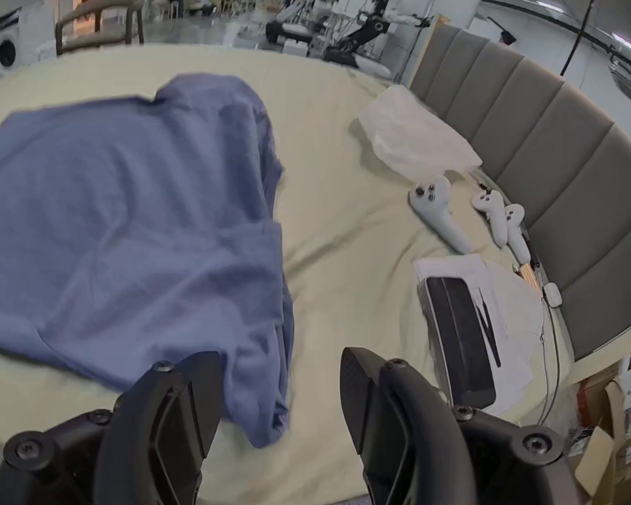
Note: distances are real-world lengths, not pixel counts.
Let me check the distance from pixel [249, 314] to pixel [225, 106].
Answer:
Around 0.367 meters, point to point.
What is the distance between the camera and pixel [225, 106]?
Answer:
That's 0.376 meters.
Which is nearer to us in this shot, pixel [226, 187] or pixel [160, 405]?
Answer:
That would be pixel [160, 405].
